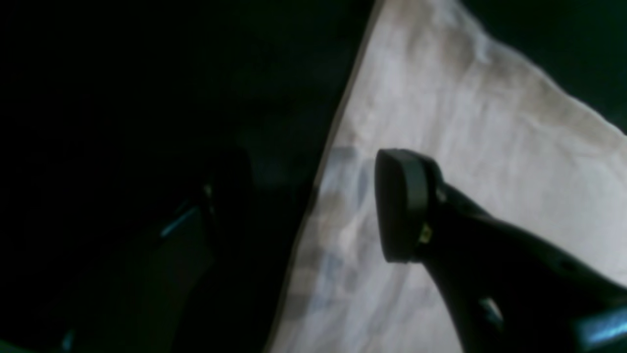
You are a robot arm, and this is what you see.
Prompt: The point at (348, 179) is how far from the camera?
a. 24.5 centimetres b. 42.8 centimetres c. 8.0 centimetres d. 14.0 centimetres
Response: d

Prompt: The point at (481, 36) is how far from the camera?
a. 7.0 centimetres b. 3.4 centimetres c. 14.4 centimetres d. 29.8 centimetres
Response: c

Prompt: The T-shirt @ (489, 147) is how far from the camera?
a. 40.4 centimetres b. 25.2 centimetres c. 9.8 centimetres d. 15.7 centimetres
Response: d

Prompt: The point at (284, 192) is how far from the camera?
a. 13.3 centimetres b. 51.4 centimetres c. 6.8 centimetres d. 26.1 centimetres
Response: a

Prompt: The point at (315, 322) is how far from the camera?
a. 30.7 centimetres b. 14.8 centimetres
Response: b

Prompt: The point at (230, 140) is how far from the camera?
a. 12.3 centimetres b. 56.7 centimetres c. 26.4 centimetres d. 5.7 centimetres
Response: a

